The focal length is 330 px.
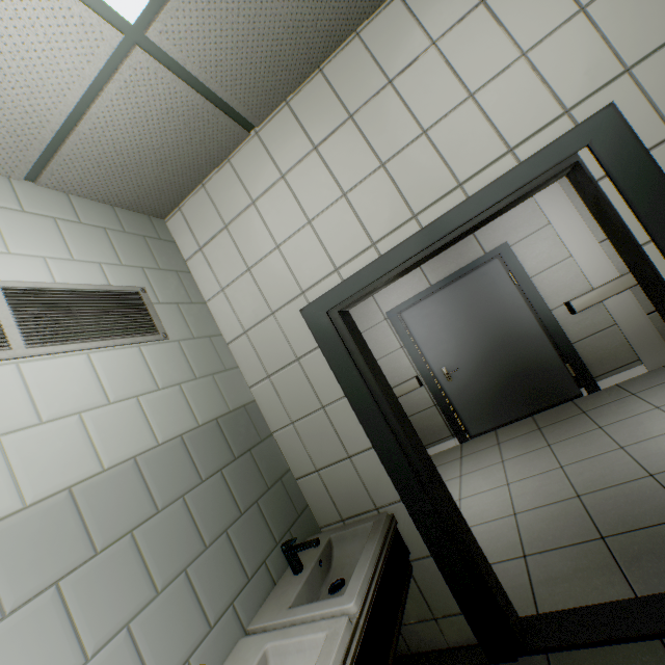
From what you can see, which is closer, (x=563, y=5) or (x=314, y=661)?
(x=314, y=661)

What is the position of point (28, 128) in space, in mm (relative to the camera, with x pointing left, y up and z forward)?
(1298, 872, 1420)

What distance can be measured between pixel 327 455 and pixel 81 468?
1.25 m

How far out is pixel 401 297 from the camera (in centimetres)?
496

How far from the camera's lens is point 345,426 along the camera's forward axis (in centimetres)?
199

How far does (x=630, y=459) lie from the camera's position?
2697mm

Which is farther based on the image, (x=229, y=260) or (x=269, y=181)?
(x=229, y=260)

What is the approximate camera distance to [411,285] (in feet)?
16.0

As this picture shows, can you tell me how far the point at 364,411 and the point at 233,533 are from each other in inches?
35.2

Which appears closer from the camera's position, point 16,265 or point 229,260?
point 16,265

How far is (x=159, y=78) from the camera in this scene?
1.50m

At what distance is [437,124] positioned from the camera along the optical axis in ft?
5.46

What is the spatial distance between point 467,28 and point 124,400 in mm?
2357

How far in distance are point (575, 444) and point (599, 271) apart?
7.05ft

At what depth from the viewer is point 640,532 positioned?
205 cm

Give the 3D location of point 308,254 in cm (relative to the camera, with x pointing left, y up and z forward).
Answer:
(15, 47, 199)

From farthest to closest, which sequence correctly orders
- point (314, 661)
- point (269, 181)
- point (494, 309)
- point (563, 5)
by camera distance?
point (494, 309) > point (269, 181) > point (563, 5) > point (314, 661)

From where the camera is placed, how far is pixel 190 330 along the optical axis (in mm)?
2045

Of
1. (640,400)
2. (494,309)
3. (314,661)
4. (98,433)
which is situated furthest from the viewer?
(494,309)

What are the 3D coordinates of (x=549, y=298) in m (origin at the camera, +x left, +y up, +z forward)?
(-2.78, 0.43, 4.27)

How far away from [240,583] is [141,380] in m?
1.04

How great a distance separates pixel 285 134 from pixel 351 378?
1.50m

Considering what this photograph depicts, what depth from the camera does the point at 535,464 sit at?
3320 mm
